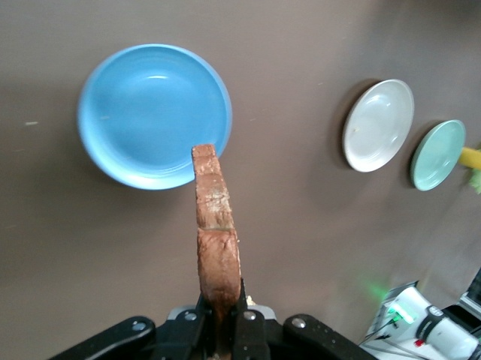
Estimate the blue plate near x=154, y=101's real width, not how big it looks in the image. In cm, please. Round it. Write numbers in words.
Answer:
Twenty centimetres.
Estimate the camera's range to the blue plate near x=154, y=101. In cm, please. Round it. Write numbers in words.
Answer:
Forty centimetres.
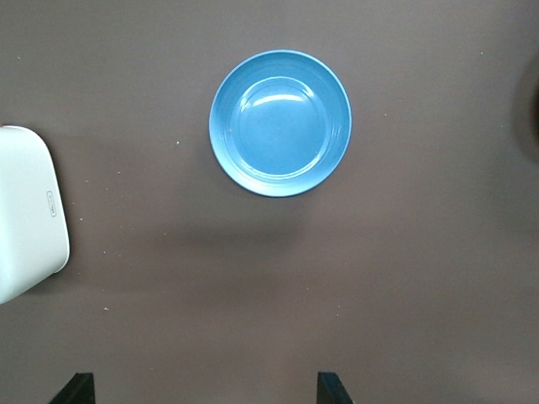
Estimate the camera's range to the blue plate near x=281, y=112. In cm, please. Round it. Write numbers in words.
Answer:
Fifty-four centimetres.
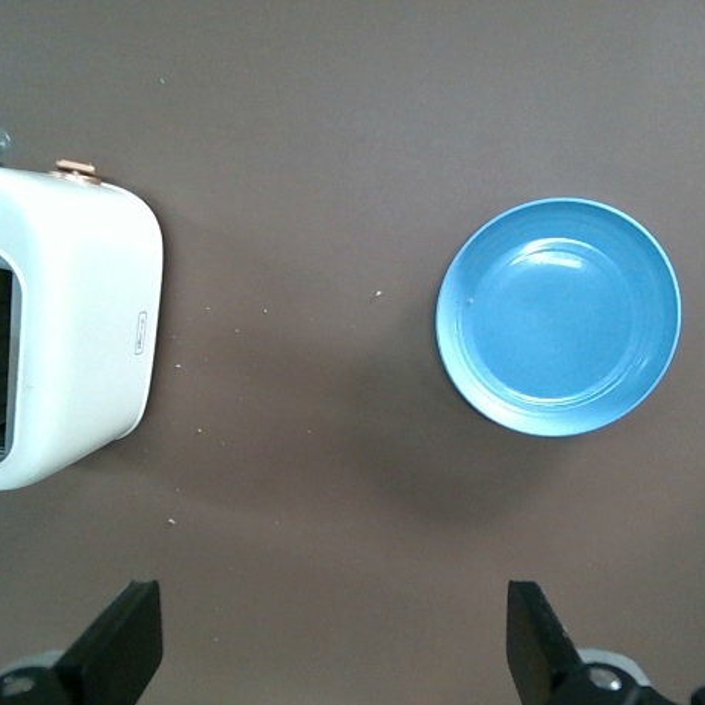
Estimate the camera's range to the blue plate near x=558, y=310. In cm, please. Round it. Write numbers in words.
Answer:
Fifty centimetres.
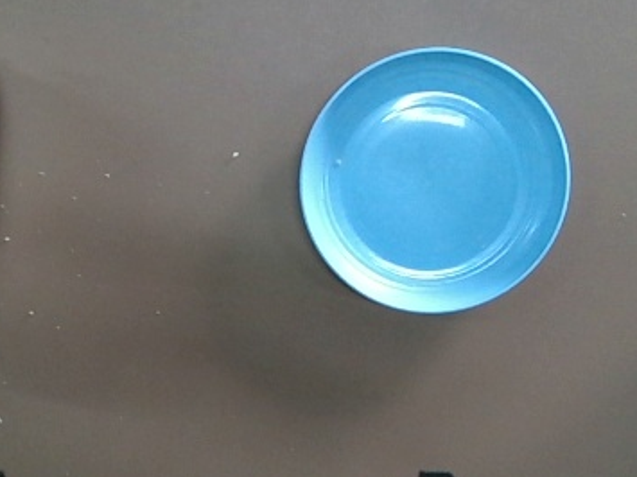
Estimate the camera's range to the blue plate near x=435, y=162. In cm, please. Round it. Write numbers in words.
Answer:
Fifty-three centimetres.
